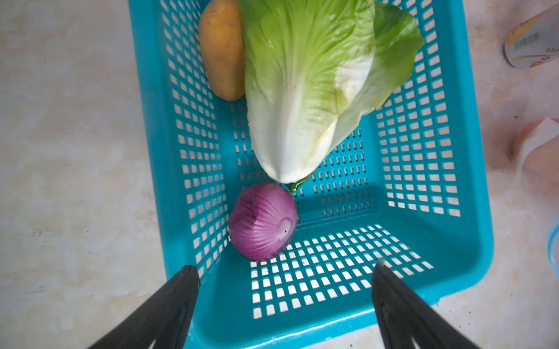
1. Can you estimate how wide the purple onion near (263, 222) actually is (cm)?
About 6.4 cm across.
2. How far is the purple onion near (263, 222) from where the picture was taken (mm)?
It's 180 mm away.
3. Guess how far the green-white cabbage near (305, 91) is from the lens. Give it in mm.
It's roughly 155 mm from the lens.
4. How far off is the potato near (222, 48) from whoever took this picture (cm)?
Somewhere near 18.2 cm.
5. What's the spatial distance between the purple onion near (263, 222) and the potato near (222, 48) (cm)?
My estimate is 15.6 cm.
